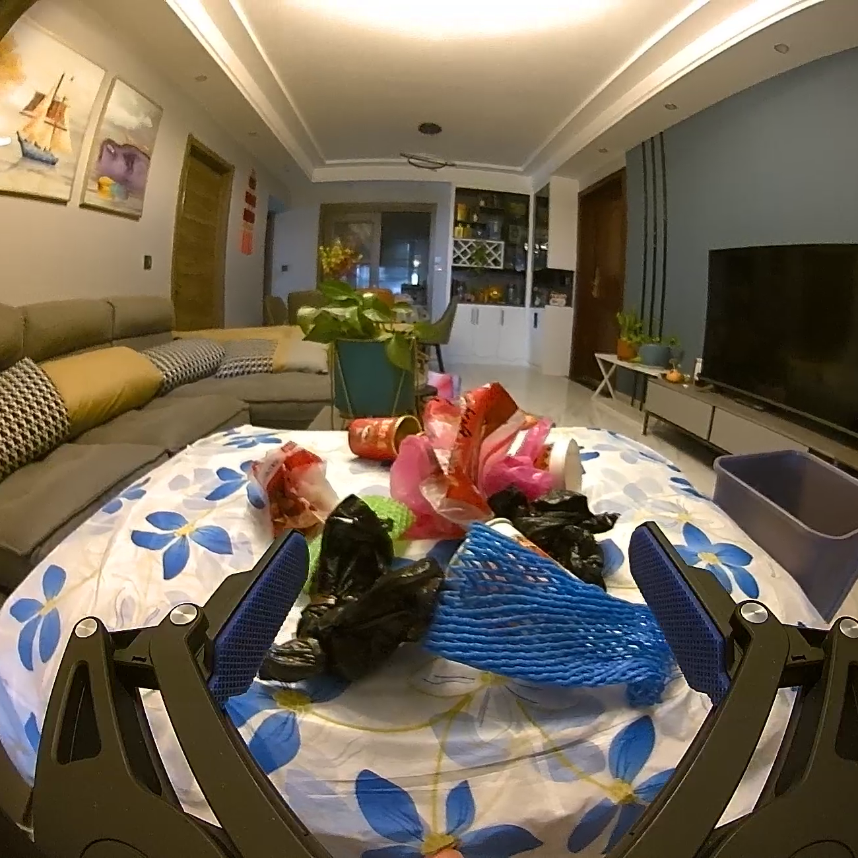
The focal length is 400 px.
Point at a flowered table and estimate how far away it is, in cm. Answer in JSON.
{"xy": [407, 746], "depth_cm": 16.1}
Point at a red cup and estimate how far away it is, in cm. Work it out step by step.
Pixel: (379, 437)
Endpoints: (384, 418), (387, 464)
Size in the image = sqrt((387 - 384)^2 + (464 - 418)^2) = 46 px
Real size ≈ 5.8 cm
Distance from the camera = focal length * real size / size in the image = 400 * 5.8 / 46 = 50.4 cm
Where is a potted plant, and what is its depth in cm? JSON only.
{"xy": [361, 344], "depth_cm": 71.6}
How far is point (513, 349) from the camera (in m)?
5.060
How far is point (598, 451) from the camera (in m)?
0.521
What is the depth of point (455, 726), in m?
0.174
